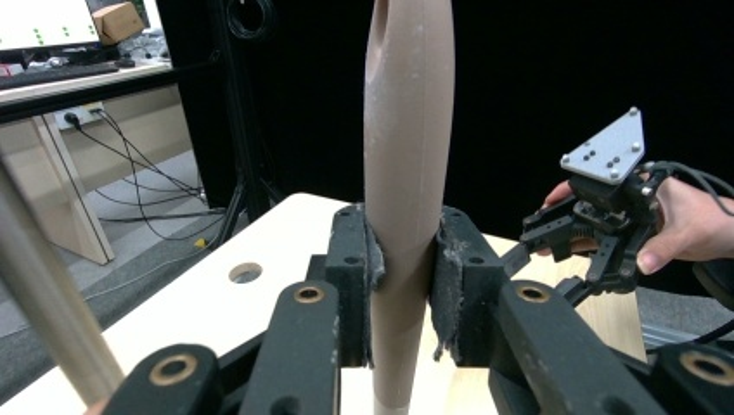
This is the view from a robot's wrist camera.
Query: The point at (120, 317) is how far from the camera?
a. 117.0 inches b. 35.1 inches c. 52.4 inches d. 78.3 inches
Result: c. 52.4 inches
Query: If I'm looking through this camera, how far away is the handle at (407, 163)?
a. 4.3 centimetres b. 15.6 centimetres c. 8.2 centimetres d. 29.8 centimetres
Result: c. 8.2 centimetres
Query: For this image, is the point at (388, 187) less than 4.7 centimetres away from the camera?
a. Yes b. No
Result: b. No
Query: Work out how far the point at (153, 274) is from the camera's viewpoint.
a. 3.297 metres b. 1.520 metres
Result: b. 1.520 metres
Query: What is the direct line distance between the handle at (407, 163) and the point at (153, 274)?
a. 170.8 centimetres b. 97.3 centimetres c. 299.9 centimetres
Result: a. 170.8 centimetres
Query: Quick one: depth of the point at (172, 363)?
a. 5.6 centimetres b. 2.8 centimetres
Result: a. 5.6 centimetres
